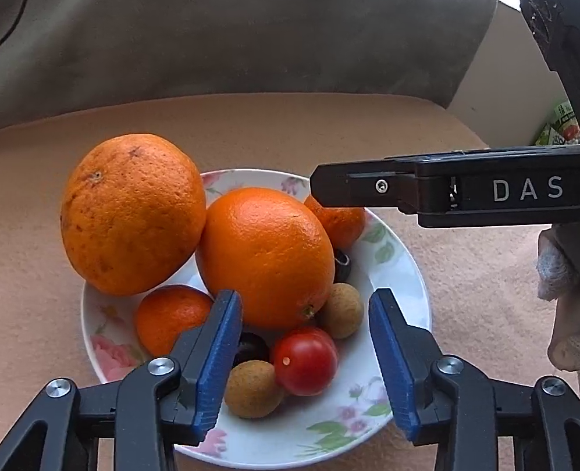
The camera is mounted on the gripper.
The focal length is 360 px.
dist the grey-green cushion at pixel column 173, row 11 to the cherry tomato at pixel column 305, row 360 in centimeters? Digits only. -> 26.4
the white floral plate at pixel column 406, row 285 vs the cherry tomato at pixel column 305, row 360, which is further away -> white floral plate
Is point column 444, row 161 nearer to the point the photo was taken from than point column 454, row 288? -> yes
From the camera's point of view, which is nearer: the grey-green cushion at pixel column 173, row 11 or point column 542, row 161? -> point column 542, row 161
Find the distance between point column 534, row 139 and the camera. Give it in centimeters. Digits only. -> 61.9
